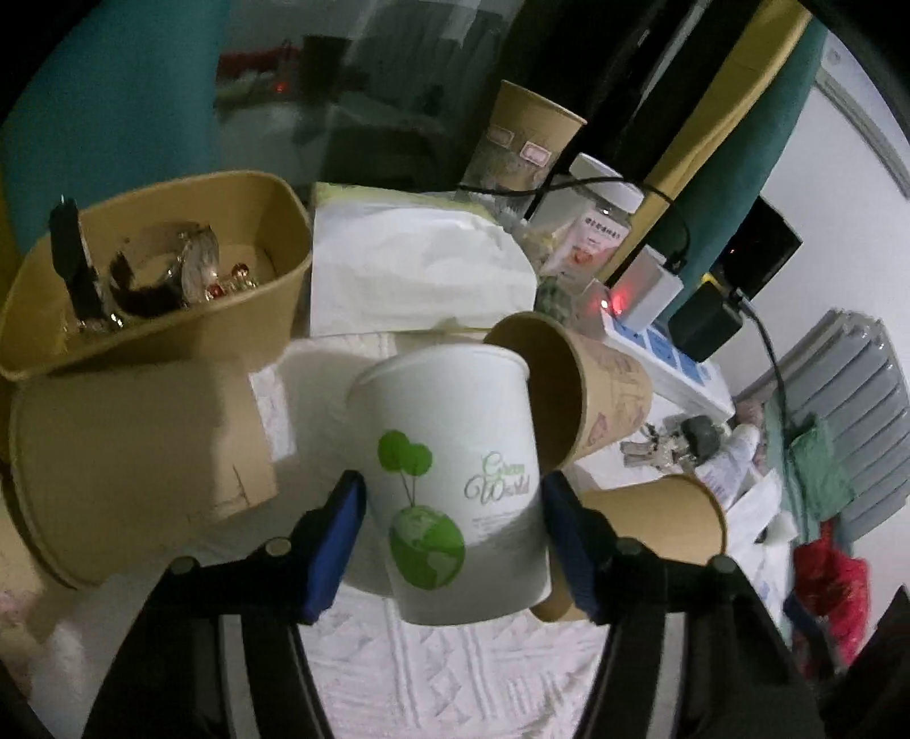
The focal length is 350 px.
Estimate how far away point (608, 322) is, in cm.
25.6
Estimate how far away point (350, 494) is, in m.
0.102
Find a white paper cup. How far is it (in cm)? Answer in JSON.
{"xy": [456, 490], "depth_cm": 9.3}
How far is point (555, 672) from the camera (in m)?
0.122
